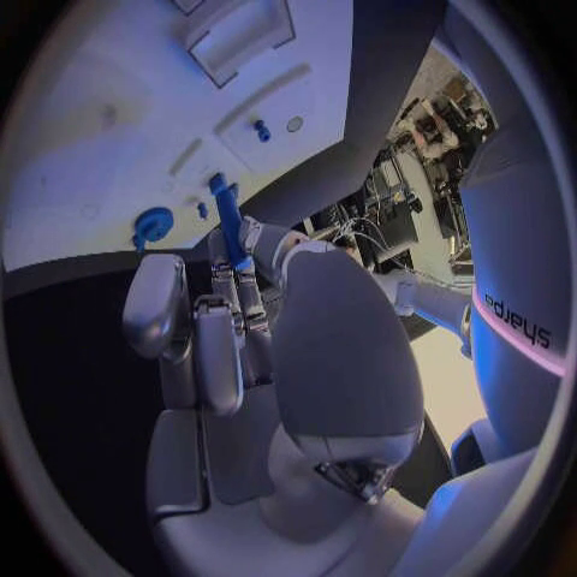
Of the gear seen at (153, 224) and pixel (206, 235), the camera is closer to the gear seen at (153, 224).
Between pixel (262, 189) and pixel (224, 128), the lens is nearest to pixel (224, 128).
From the camera's viewpoint, the farther of pixel (168, 221) and pixel (257, 112) is pixel (168, 221).
